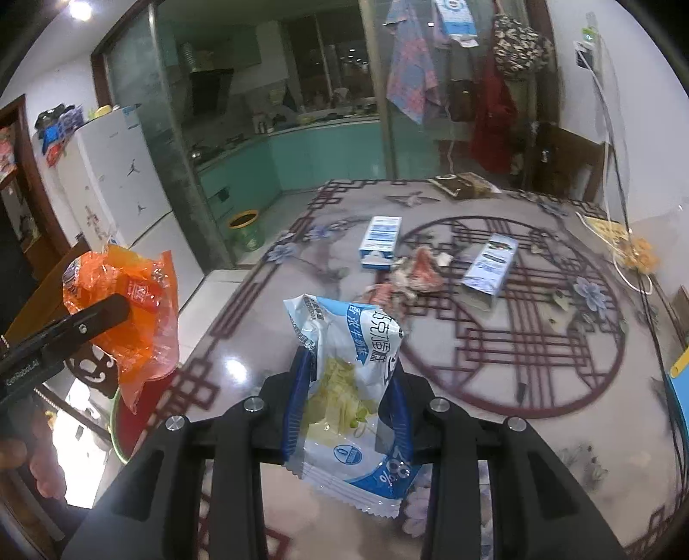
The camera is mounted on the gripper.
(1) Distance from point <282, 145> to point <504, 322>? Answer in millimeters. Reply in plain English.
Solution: I get 2837 millimeters.
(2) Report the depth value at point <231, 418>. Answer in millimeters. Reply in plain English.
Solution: Maybe 69 millimeters.
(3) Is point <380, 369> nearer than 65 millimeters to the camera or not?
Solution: Nope
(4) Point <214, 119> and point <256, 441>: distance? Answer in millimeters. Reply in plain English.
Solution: approx 3144 millimeters
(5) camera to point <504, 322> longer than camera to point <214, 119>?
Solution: Nope
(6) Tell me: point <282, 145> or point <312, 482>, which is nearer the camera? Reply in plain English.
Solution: Closer: point <312, 482>
